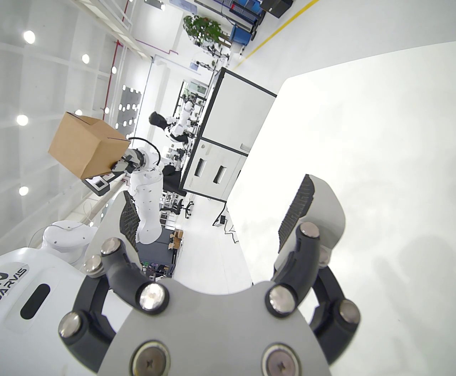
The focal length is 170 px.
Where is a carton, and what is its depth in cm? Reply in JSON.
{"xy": [87, 147], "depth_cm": 27.4}
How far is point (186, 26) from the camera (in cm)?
447.9
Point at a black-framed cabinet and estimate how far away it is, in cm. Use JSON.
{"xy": [221, 142], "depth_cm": 102.6}
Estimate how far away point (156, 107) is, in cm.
559.0
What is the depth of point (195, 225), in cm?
392.2
